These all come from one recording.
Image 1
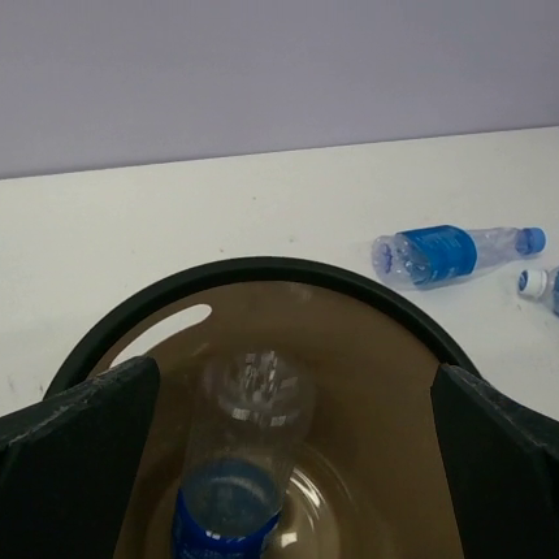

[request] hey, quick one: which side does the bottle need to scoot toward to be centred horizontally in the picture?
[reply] left
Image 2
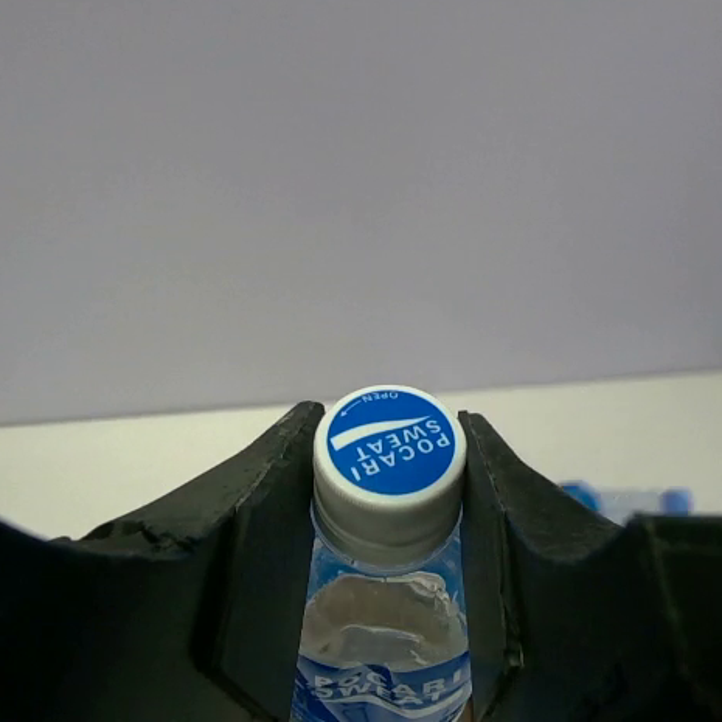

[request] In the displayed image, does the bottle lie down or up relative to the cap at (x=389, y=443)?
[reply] down
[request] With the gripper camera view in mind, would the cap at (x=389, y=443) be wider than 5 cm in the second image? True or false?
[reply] false
